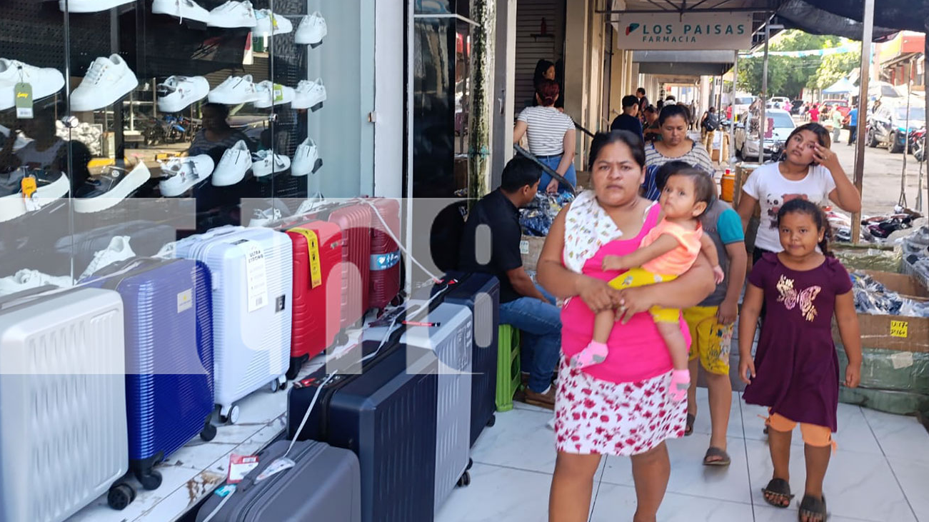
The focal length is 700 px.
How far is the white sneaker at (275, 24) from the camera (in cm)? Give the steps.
Edges: (253, 28), (293, 28)
Real span across the view ~ 22.8 cm
Apparent span = 293 - 253 = 40 px
Depth = focal length * real span / apparent span = 700 * 22.8 / 40 = 399.0 cm
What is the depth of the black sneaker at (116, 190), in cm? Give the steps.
Edges: (76, 212), (149, 170)
Real span across the view ~ 37.0 cm
Apparent span = sqrt((149 - 76)**2 + (212 - 170)**2) = 84 px
Depth = focal length * real span / apparent span = 700 * 37.0 / 84 = 308.3 cm
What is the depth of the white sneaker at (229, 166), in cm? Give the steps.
Edges: (244, 141), (213, 185)
Real span across the view ~ 28.8 cm
Apparent span = sqrt((244 - 213)**2 + (185 - 141)**2) = 54 px
Depth = focal length * real span / apparent span = 700 * 28.8 / 54 = 373.3 cm
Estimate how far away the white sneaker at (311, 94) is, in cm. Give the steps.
Edges: (292, 99), (326, 99)
Real span across the view ~ 21.1 cm
Apparent span = 326 - 292 = 34 px
Depth = focal length * real span / apparent span = 700 * 21.1 / 34 = 434.4 cm
